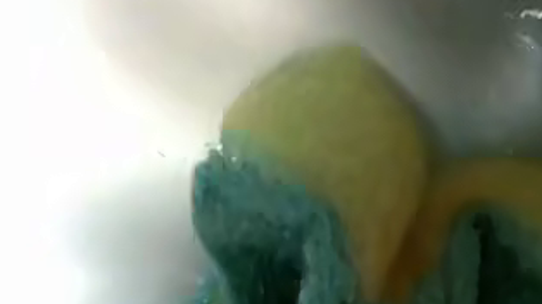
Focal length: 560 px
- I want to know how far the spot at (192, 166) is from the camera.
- Around 88mm
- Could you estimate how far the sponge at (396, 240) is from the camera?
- Around 79mm
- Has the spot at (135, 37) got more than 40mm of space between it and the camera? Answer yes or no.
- Yes
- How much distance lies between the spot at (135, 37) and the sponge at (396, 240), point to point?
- Around 46mm
